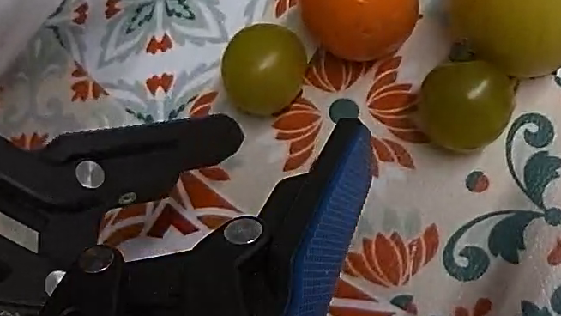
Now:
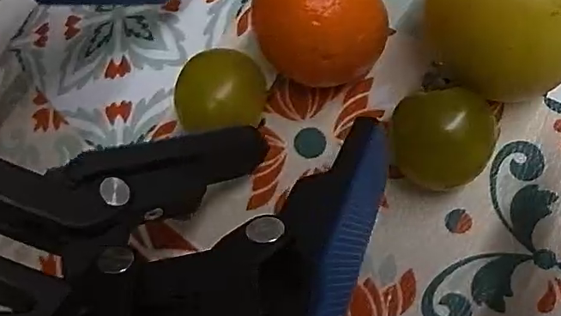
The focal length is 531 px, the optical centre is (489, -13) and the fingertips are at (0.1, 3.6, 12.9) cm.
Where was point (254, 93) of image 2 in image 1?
[296, 65]
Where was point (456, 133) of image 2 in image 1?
[477, 101]
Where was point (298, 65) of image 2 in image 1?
[340, 38]
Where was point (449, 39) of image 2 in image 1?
[474, 20]
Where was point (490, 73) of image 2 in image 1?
[509, 50]
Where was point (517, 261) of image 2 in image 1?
[530, 218]
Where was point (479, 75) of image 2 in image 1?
[499, 51]
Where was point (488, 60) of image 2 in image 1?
[508, 39]
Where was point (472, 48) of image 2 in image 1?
[493, 28]
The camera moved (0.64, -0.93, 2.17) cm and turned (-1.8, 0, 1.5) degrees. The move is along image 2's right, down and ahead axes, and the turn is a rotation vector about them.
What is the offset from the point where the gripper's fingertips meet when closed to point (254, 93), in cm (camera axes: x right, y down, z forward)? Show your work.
In image 1: (296, 65)
Lens distortion: too large to triangulate
Depth by eye ≈ 13.6 cm
Right of the camera ≈ -6.6 cm
Down from the camera ≈ 3.0 cm
From the fingertips = (right, down, depth) - fingertips = (-6.6, 3.0, 13.6) - (0.1, 3.6, 12.9) = (-6.7, -0.6, 0.7) cm
Between the fingers? no
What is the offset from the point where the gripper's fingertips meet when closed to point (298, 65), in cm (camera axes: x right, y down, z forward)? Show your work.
In image 1: (340, 38)
Lens distortion: too large to triangulate
Depth by eye ≈ 13.4 cm
Right of the camera ≈ -5.1 cm
Down from the camera ≈ 2.1 cm
From the fingertips = (right, down, depth) - fingertips = (-5.1, 2.1, 13.4) - (0.1, 3.6, 12.9) = (-5.2, -1.5, 0.5) cm
Between the fingers? no
